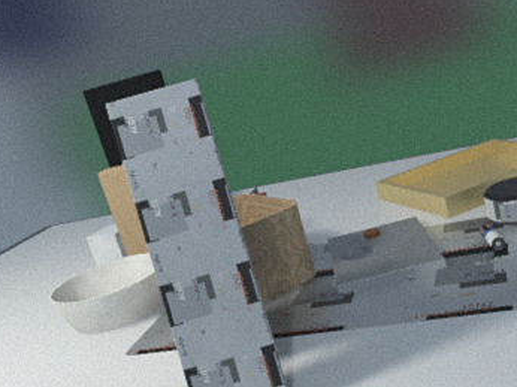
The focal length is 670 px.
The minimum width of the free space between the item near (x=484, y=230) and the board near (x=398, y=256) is 5.3 cm.
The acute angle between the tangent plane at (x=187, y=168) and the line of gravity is 19 deg.
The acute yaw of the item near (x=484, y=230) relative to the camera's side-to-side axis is 87 deg.
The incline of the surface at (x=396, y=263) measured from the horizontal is 2 deg.
